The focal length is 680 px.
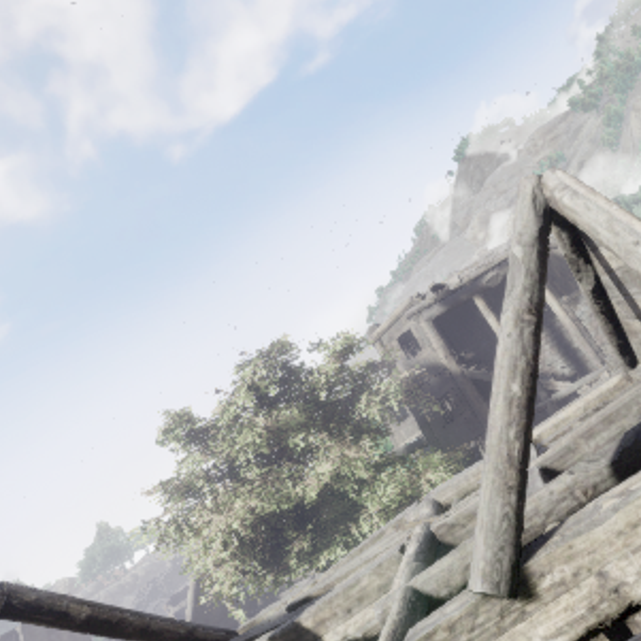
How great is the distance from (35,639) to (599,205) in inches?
2028

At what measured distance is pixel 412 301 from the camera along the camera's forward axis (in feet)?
88.1

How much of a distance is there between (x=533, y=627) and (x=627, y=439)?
2.56 metres

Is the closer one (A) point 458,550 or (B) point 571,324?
(A) point 458,550

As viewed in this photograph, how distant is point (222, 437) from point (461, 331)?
10.7 meters

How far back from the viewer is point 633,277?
7350 millimetres

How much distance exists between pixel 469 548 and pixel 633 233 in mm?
4283

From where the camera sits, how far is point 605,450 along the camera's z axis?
8086 mm

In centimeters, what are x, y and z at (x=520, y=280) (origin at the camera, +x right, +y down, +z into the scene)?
(230, -48, 760)

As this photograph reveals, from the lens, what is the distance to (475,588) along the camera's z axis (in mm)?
6481

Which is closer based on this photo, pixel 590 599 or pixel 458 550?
pixel 590 599

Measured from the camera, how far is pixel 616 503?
641cm

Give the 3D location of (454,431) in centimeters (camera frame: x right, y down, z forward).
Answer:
(524, 412, 2646)

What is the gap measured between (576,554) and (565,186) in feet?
12.8

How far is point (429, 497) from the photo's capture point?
13.0 metres

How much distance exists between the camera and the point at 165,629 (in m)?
12.4

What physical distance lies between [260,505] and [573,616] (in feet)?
50.3

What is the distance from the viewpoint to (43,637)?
49.3 metres

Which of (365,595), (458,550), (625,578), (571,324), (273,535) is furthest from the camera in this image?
(571,324)

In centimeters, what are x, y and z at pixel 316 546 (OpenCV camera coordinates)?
(-1, 648, 2109)

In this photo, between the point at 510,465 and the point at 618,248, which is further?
the point at 510,465

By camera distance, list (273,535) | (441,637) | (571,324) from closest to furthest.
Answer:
(441,637) → (273,535) → (571,324)

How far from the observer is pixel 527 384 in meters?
7.09
